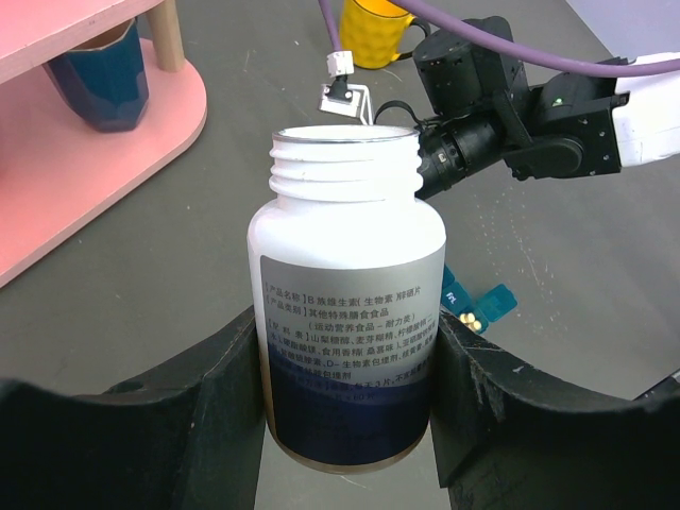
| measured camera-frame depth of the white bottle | 85 millimetres |
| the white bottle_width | 45 millimetres |
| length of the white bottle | 88 millimetres |
